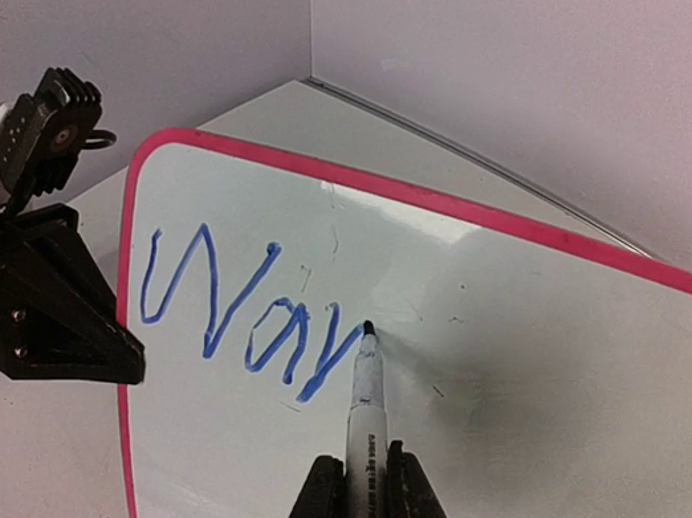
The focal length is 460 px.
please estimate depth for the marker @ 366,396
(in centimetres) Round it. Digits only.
11

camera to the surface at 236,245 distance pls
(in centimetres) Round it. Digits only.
15

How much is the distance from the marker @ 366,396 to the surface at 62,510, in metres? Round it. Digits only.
0.32

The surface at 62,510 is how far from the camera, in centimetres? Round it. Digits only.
27

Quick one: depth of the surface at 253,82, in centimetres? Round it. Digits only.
67

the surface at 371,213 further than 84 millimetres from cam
yes

